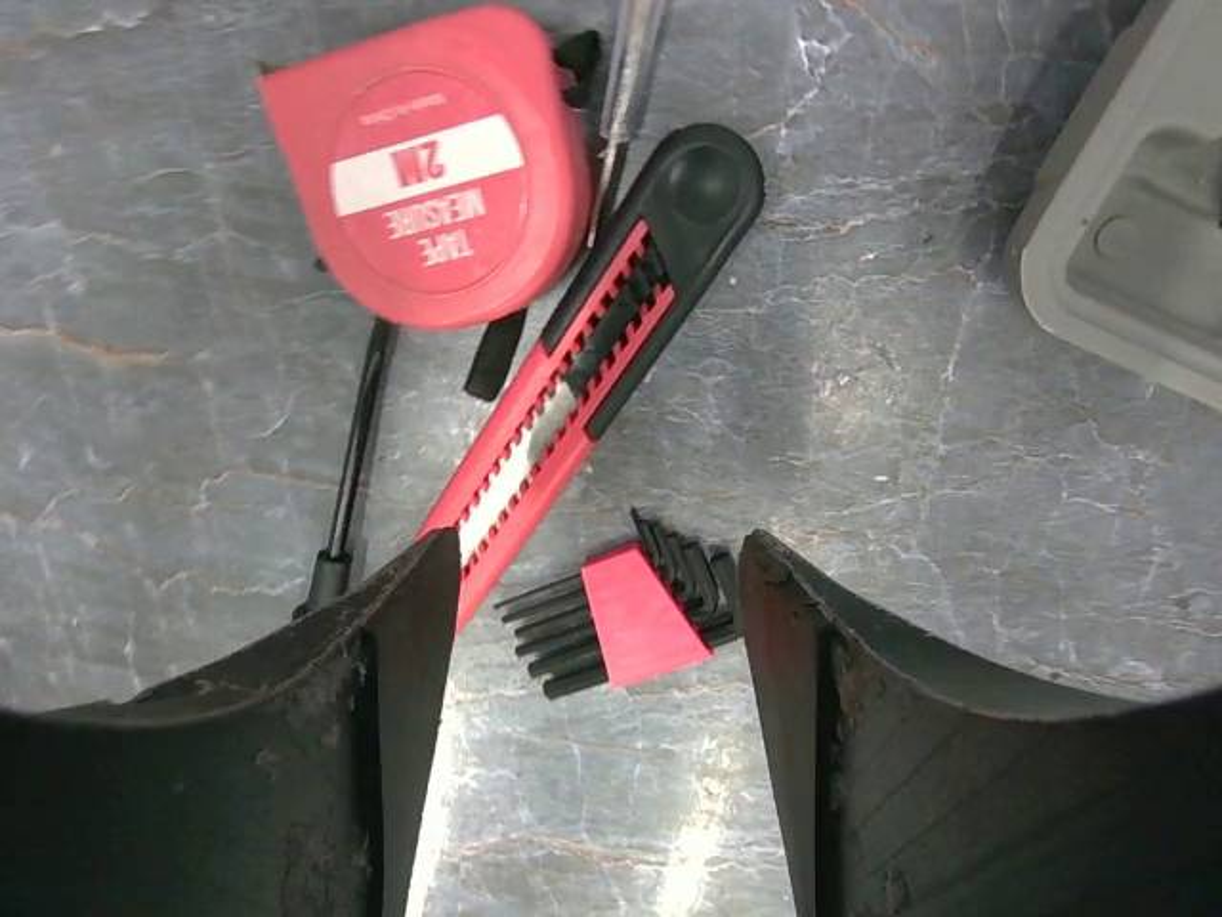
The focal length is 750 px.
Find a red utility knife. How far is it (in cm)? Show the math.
Pixel: (573, 363)
Edge pixels: (538, 339), (627, 402)
Size in pixels = sqrt((627 - 538)^2 + (402 - 339)^2) = 109 px
Actual size ≈ 2.3 cm
Distance = focal length * actual size / size in pixels = 750 * 2.3 / 109 = 15.8 cm
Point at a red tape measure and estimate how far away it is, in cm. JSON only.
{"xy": [424, 163], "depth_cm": 14.6}
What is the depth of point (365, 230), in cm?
15.2
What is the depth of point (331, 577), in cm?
19.5
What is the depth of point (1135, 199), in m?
0.148
